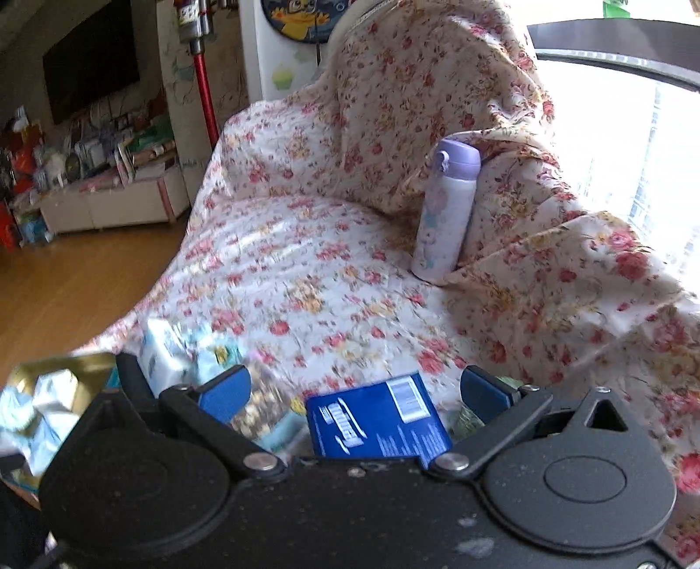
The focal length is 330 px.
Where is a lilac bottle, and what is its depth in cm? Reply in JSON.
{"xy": [446, 210], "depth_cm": 39.5}
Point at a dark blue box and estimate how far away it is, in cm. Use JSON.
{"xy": [376, 420], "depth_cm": 22.8}
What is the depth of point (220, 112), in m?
1.261
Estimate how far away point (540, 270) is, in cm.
27.7
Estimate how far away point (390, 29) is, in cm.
49.8
